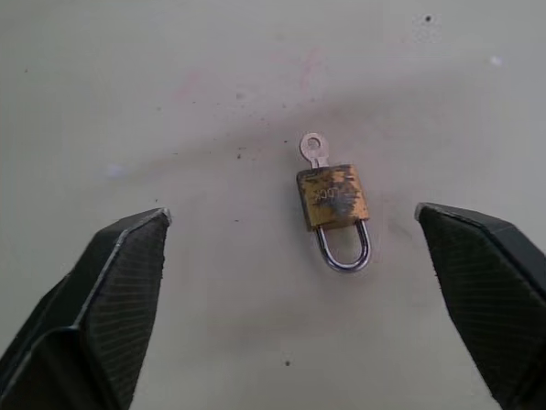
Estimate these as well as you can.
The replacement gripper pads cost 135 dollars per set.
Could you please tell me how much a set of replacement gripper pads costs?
135 dollars
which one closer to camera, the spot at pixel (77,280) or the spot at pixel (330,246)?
spot at pixel (77,280)
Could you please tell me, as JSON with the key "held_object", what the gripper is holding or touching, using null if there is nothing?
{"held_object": null}
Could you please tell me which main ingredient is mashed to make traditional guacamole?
Avocado
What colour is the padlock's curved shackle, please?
Silver
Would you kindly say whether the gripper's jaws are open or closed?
They are open
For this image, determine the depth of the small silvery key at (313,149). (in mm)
151
